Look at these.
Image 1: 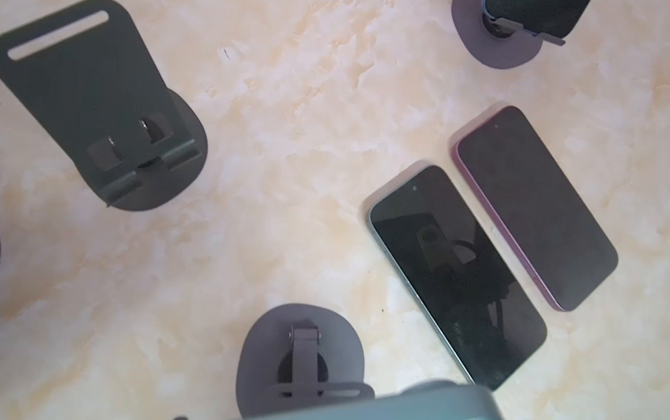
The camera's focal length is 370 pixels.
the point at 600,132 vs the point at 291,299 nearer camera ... point at 291,299
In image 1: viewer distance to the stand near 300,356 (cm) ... 22.2
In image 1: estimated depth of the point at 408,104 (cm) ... 29.8
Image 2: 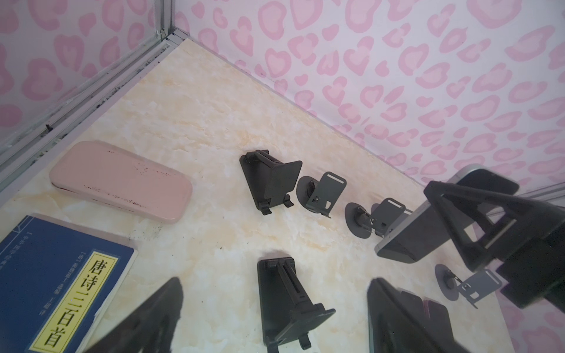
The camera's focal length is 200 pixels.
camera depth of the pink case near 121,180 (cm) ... 27.8
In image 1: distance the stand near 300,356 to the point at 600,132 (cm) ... 31.1
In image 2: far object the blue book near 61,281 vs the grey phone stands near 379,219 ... grey phone stands
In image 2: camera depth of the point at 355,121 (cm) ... 61.0
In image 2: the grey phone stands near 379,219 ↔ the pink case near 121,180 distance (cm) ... 47.3
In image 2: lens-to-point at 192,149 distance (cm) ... 38.0
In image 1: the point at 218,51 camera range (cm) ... 27.9
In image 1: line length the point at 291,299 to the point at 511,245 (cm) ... 17.2
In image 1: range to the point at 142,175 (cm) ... 24.5
